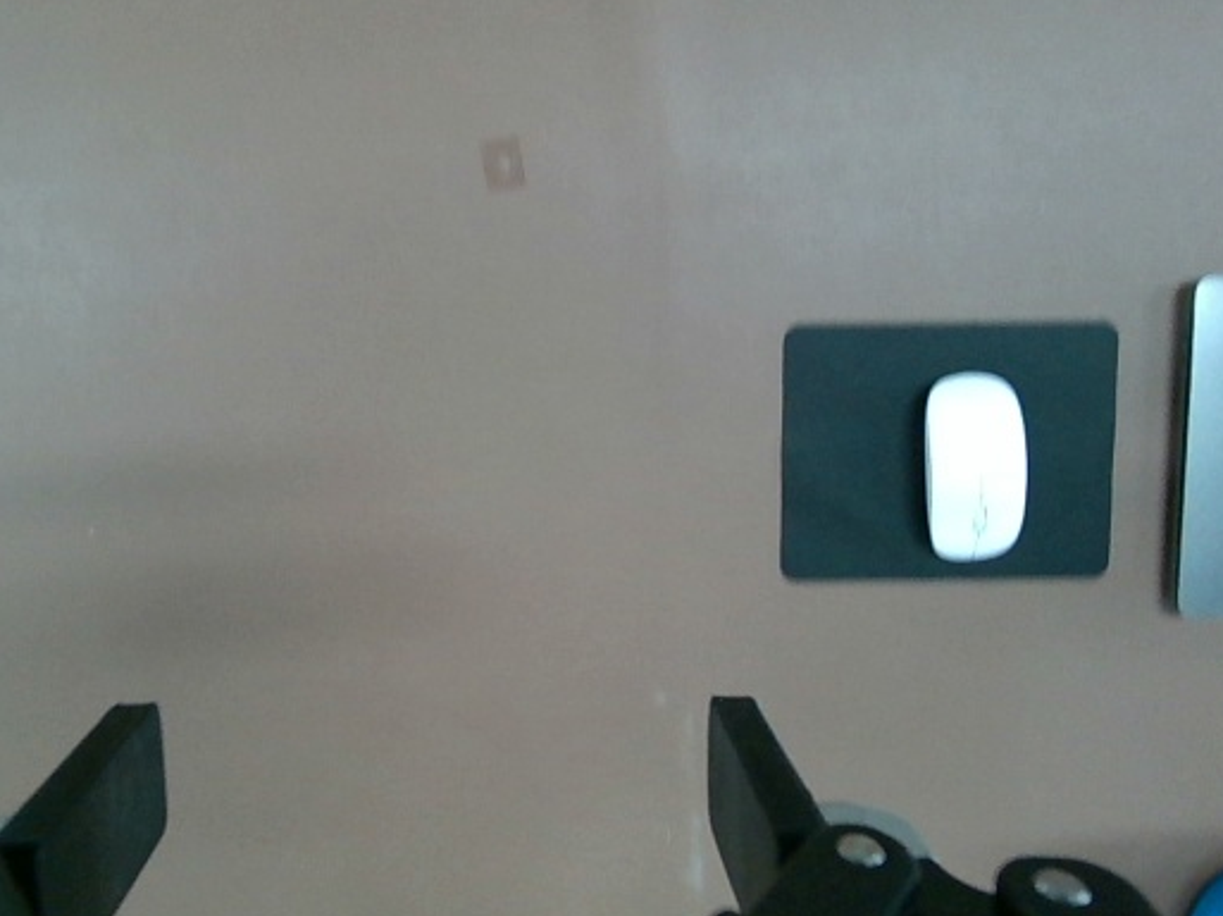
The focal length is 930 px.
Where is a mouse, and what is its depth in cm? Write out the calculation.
Position in the image: (973, 463)
Edges: (976, 373), (976, 561)
Span in pixels = 561 - 373 = 188 px
True span ~ 11.8 cm
Distance = focal length * true span / span in pixels = 930 * 11.8 / 188 = 58.4 cm
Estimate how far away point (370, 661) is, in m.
0.59
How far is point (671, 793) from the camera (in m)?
0.60
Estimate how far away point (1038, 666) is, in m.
0.59
